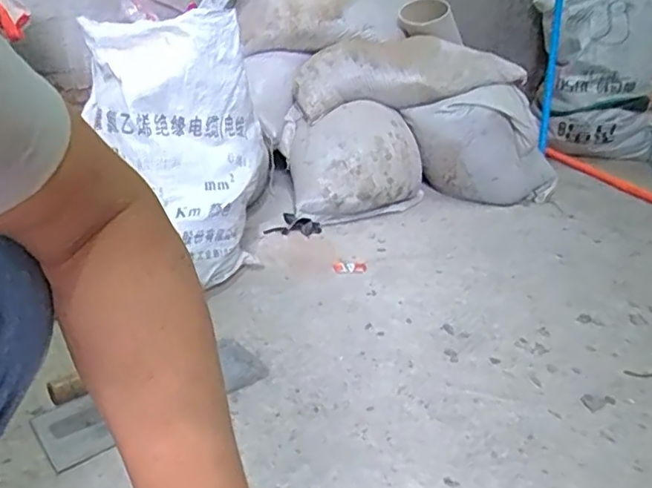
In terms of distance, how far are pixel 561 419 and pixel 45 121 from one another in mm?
703

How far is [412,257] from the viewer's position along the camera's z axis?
1.149m

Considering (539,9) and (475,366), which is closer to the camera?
(475,366)

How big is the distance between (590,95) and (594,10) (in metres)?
0.218

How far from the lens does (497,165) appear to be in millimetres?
1304

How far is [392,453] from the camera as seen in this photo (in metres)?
0.689

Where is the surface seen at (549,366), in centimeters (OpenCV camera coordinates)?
(32.1, 17.7, 85.3)

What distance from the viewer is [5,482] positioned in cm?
62.8

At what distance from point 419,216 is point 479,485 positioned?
2.387 ft

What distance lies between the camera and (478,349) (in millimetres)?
877

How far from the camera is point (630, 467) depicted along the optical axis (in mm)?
692

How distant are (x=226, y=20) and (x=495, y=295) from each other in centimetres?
62.6

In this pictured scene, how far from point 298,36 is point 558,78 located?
2.467 ft

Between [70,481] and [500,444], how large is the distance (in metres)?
0.491

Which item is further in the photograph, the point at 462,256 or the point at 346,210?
the point at 346,210

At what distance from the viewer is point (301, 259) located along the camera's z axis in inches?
44.24

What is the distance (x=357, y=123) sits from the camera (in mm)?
1251

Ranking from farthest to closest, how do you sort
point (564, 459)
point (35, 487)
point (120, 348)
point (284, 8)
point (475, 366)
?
point (284, 8) → point (475, 366) → point (564, 459) → point (35, 487) → point (120, 348)

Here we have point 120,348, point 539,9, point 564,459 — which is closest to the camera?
point 120,348

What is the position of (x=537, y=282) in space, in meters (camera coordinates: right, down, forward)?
(0.380, 0.070, 1.066)

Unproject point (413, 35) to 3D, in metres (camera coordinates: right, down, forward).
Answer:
(0.200, -0.478, 1.360)

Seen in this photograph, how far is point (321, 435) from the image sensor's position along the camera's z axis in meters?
0.713

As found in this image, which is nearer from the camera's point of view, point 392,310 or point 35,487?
point 35,487
